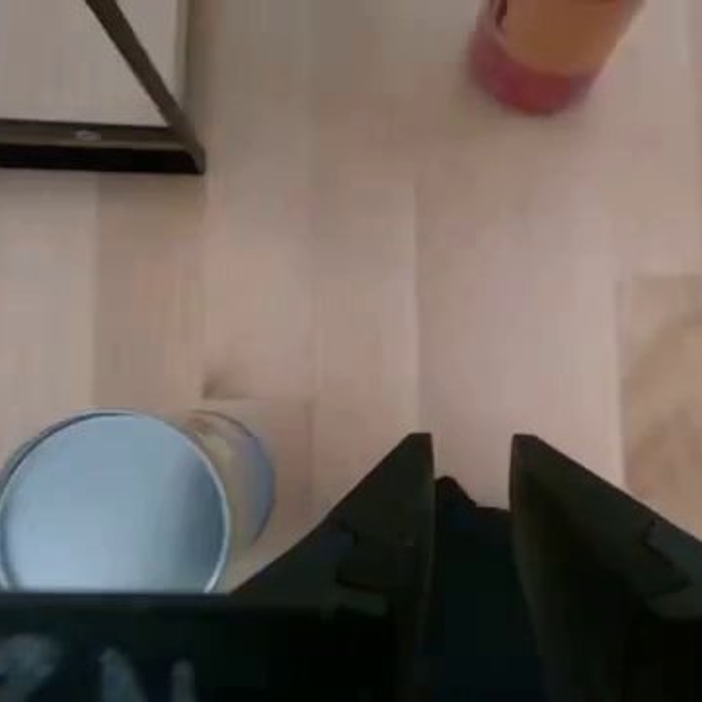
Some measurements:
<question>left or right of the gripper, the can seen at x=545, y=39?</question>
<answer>right</answer>
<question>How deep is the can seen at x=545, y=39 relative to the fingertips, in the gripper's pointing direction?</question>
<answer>about 177mm</answer>
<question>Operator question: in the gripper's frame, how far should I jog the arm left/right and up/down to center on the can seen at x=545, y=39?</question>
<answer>right 41mm and up 82mm</answer>
